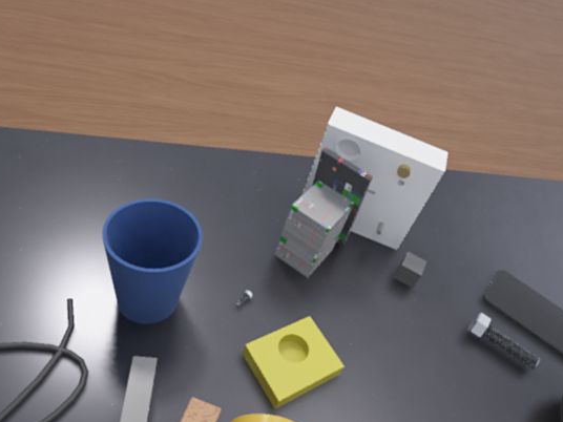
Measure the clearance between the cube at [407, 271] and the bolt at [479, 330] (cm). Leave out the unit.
8
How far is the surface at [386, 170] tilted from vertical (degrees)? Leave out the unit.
0
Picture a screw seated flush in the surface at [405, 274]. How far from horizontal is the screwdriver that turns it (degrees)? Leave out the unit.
1
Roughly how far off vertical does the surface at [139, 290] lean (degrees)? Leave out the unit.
7
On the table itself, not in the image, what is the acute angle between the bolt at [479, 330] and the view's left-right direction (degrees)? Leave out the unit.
35
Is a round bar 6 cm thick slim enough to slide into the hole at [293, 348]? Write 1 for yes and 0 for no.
0
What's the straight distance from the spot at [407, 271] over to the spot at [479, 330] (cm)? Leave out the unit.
10
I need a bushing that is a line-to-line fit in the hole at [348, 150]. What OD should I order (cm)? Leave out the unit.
3
